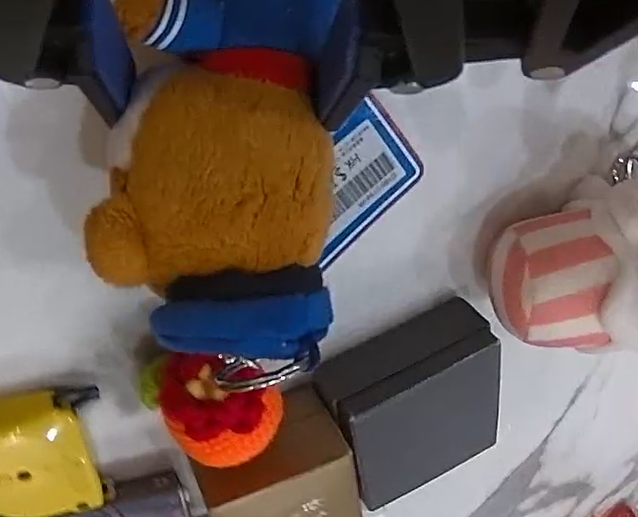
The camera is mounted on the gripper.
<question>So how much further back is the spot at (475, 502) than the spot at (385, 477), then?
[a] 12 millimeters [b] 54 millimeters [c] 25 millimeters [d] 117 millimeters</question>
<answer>[d]</answer>
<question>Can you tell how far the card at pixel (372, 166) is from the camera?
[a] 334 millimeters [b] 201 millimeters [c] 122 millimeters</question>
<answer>[b]</answer>
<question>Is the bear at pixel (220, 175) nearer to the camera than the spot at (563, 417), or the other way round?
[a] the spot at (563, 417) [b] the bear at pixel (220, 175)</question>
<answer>[b]</answer>
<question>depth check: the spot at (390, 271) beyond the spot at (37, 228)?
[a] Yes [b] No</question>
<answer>[a]</answer>
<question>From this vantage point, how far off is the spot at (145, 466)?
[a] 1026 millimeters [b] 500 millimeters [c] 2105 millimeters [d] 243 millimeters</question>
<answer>[d]</answer>
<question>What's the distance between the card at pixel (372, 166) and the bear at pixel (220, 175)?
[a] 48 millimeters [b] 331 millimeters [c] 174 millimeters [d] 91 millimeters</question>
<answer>[d]</answer>
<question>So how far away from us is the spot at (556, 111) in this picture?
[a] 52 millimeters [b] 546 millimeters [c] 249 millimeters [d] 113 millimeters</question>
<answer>[c]</answer>
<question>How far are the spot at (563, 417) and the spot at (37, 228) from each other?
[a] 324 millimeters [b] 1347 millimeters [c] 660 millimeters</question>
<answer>[a]</answer>
